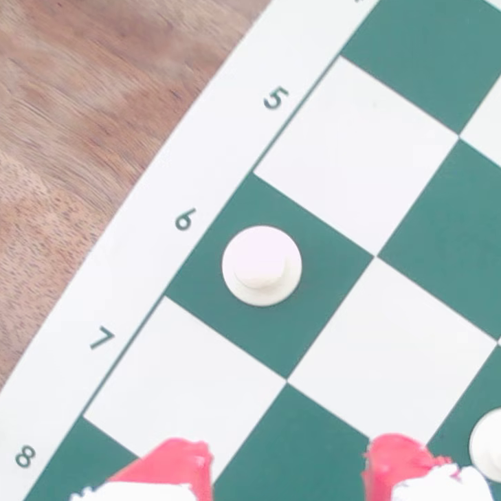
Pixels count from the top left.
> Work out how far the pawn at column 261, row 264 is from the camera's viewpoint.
0.199 meters.
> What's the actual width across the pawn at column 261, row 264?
0.019 meters.
